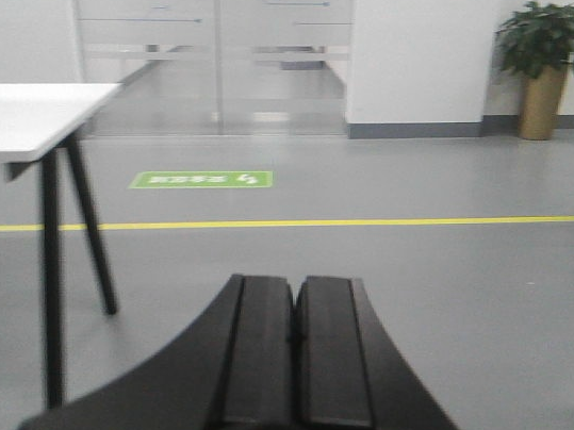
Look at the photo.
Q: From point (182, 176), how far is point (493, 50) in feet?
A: 7.4ft
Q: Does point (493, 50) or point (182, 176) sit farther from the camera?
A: point (493, 50)
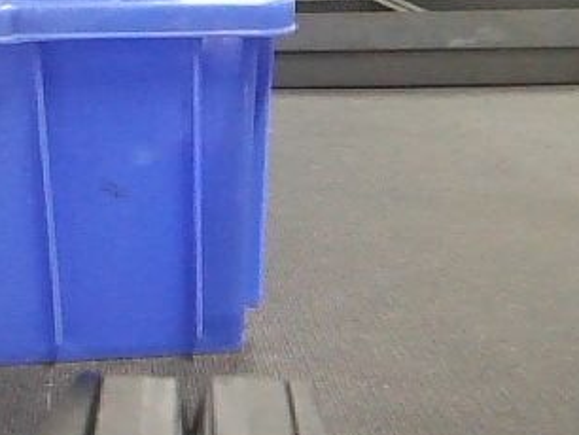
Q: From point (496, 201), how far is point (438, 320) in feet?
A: 0.7ft
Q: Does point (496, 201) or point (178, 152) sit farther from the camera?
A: point (496, 201)
